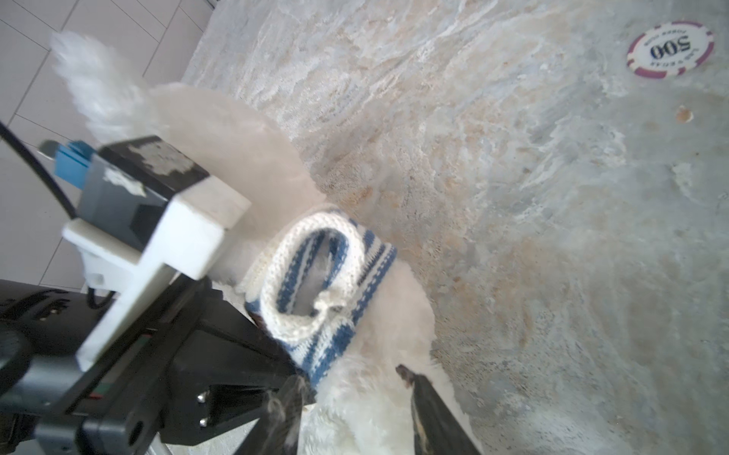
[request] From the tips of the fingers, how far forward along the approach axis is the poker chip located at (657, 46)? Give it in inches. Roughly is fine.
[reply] 6
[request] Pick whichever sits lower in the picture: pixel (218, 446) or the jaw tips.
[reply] pixel (218, 446)
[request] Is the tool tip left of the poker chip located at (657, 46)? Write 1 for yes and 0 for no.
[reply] 1
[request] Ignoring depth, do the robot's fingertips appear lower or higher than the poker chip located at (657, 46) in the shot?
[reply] lower
